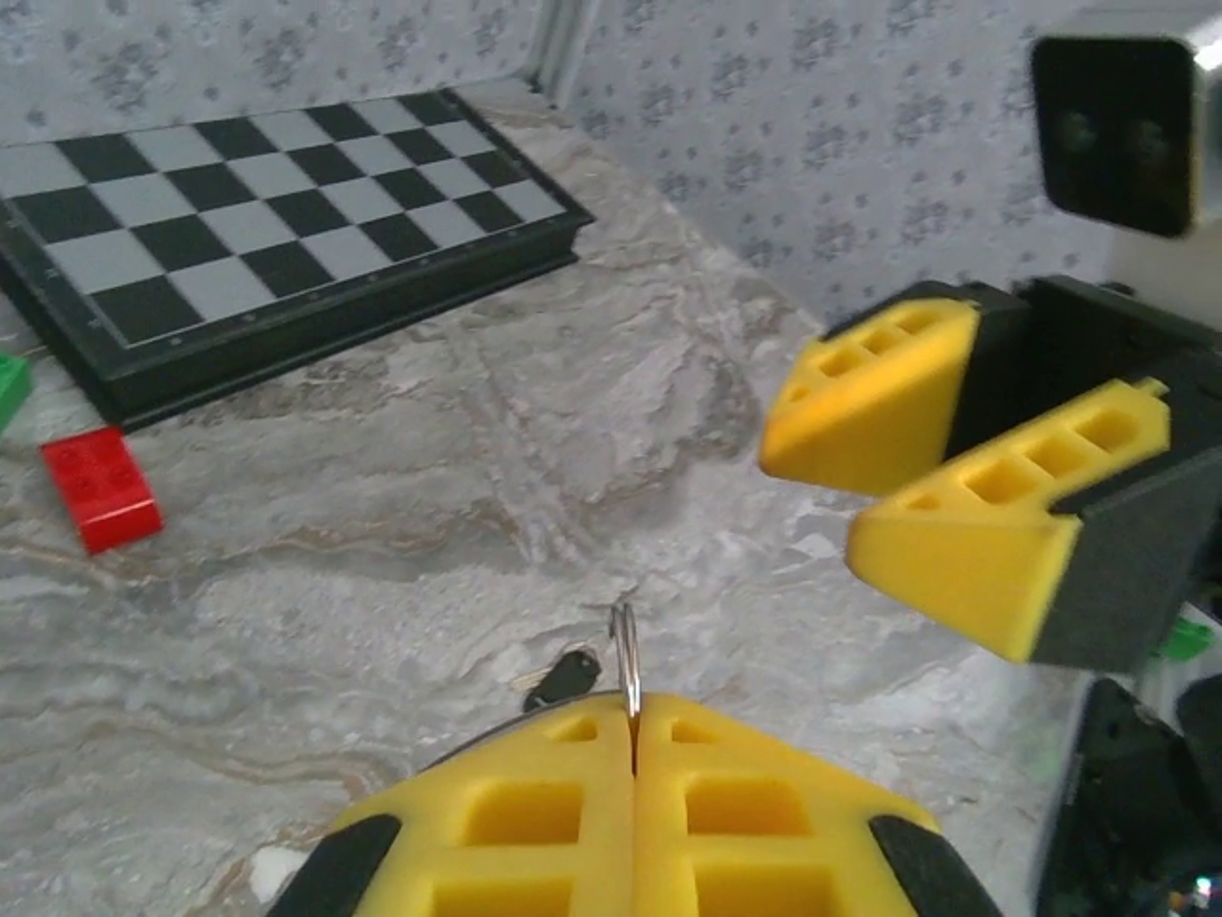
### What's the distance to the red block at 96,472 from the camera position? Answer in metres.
The camera is 0.344 metres from the red block at 96,472.

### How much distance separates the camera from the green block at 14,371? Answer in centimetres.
Looks like 35.9 centimetres.

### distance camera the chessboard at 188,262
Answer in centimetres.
Approximately 41.1 centimetres.

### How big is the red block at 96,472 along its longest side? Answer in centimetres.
Roughly 5.6 centimetres at its longest.

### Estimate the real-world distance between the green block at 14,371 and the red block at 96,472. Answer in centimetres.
Roughly 7.2 centimetres in a straight line.

